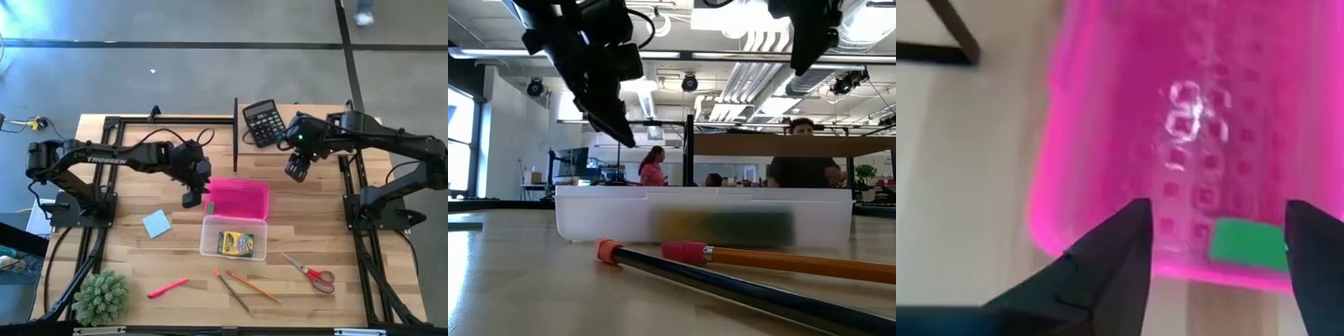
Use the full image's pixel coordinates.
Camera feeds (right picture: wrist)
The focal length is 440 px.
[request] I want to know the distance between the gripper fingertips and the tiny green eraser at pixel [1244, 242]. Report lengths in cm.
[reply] 9.7 centimeters
